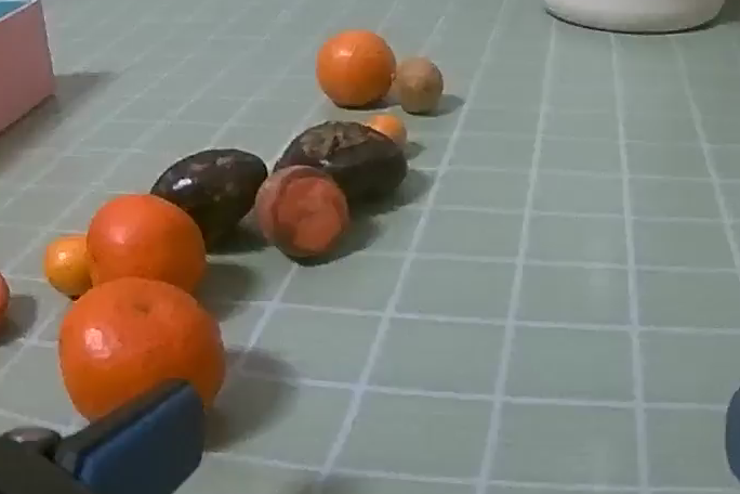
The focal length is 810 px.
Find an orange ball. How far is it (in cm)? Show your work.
Location: (353, 65)
Edges: (316, 69), (395, 69)
Apparent size = 395 - 316 = 79 px
True size ≈ 3.9 cm
Distance = focal length · true size / apparent size = 810 · 3.9 / 79 = 40.0 cm
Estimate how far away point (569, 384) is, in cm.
21.8
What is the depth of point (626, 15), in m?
0.500
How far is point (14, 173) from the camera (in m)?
0.347
